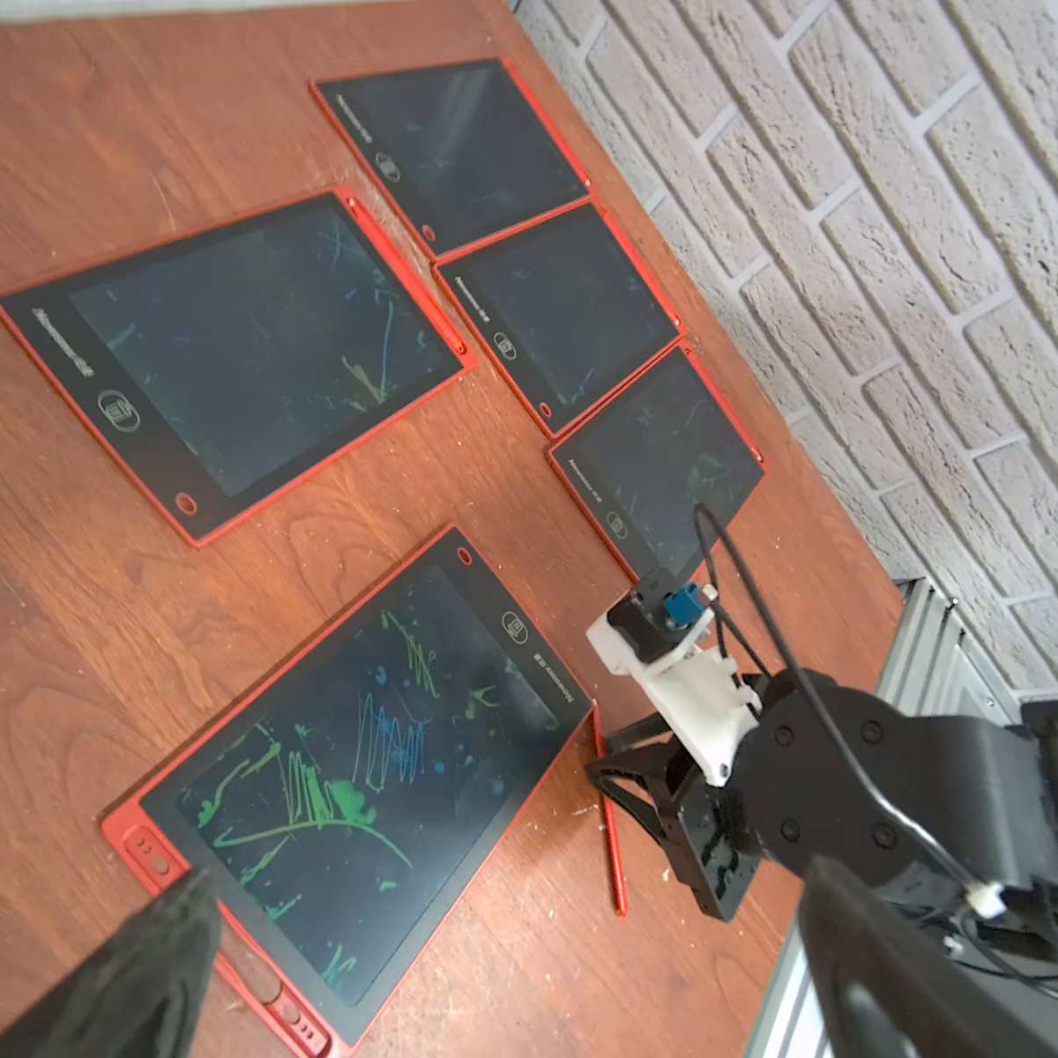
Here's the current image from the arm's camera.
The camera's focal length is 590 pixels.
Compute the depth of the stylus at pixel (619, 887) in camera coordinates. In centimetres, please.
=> ~35 cm
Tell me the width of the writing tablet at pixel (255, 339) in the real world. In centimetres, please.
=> ~14 cm
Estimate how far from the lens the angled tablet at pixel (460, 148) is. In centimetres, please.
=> ~47 cm
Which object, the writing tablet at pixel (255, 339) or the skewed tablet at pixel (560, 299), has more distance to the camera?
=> the skewed tablet
